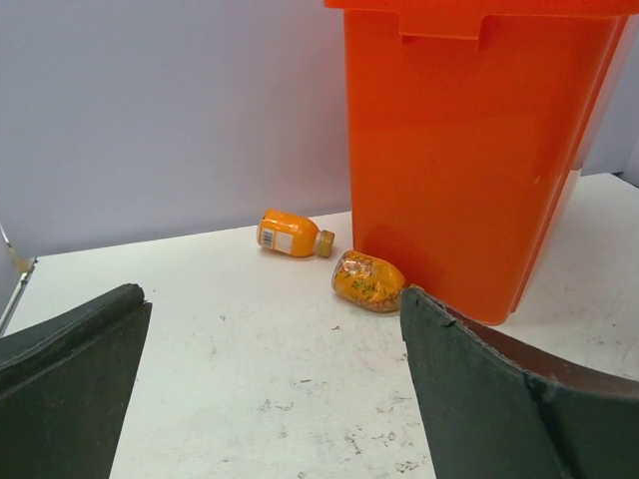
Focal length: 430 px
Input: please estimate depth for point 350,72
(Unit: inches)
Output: Its depth is about 19.5 in.
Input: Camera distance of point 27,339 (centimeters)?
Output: Around 8.7 cm.
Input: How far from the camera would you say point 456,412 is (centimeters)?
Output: I'd estimate 10.2 cm.
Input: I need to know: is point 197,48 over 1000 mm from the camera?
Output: No
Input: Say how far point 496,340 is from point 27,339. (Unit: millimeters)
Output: Approximately 102 mm.
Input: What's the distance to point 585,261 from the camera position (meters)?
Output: I'd say 0.673 m.
